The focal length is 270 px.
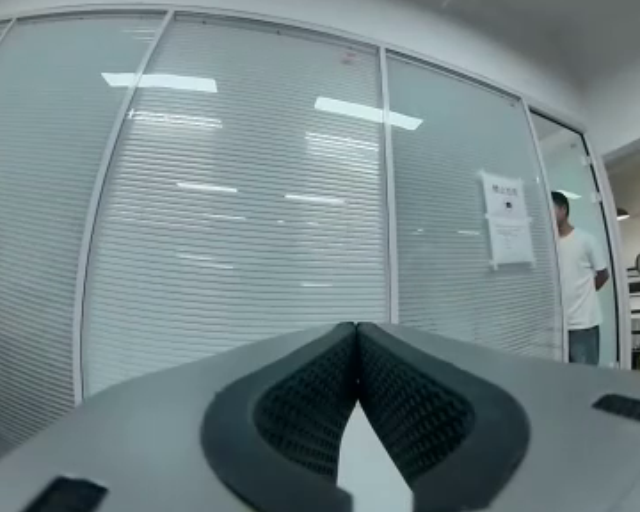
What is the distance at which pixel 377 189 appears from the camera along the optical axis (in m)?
0.931

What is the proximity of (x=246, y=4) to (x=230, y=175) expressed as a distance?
0.842 metres

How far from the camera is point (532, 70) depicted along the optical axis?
1.251m

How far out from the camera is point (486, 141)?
1061 millimetres

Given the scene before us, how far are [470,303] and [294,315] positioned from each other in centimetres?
66.6

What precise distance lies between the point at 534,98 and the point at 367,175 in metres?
1.422

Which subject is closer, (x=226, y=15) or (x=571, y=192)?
(x=226, y=15)

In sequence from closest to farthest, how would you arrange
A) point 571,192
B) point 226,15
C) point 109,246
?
point 109,246 → point 226,15 → point 571,192

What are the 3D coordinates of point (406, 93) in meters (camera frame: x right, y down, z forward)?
(0.371, -0.709, 0.991)

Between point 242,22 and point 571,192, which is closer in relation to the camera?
point 242,22

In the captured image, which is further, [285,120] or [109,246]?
[285,120]

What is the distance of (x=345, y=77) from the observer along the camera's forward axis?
94.5 centimetres

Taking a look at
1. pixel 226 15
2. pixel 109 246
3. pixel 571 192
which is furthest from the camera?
pixel 571 192

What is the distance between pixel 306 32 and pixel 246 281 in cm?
105.6

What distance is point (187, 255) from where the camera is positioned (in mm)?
797

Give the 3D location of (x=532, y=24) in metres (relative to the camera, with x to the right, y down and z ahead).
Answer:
(1.830, -1.942, 1.318)

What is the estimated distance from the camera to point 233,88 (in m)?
0.851

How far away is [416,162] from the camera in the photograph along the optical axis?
3.181 ft

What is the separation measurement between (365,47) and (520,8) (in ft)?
5.782

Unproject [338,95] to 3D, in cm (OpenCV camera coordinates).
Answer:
(6.1, -63.1, 93.1)

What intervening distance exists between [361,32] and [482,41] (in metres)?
0.919

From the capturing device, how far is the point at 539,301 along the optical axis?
1048 millimetres

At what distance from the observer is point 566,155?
50.50 inches
